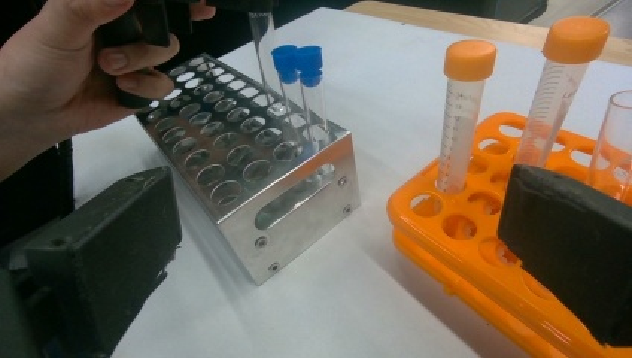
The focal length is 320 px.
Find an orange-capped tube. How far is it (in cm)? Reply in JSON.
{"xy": [470, 54], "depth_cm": 13.7}
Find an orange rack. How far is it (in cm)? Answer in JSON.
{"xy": [444, 224], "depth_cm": 17.8}
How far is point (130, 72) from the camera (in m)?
0.23
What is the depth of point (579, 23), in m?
0.14
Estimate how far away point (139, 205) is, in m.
0.07
